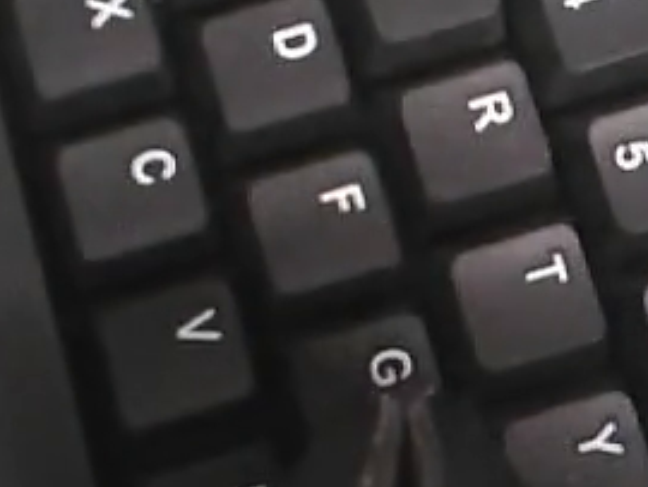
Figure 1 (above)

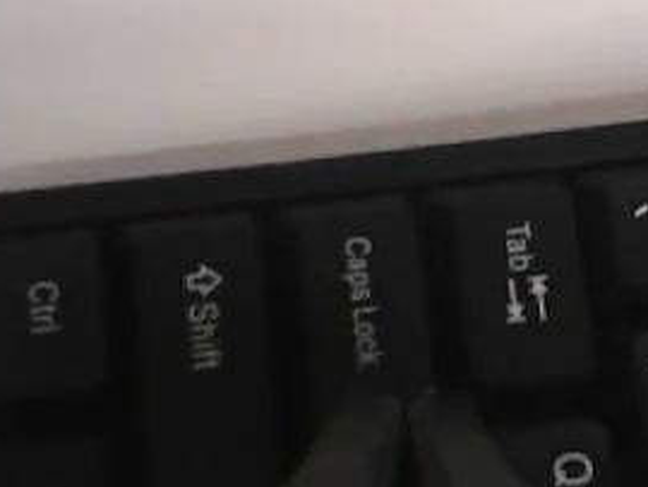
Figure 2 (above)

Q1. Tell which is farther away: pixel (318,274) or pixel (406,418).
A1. Pixel (318,274)

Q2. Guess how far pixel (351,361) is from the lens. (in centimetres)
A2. 13.9 cm

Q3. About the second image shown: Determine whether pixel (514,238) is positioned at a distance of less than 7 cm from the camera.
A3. No

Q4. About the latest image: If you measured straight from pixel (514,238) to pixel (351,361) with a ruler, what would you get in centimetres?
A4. 2.4 cm

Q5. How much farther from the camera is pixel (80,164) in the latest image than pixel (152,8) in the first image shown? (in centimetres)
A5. 2.7 cm

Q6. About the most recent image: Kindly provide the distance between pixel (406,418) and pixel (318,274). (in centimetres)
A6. 3.5 cm

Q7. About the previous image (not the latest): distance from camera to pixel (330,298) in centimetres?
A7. 13.0 cm

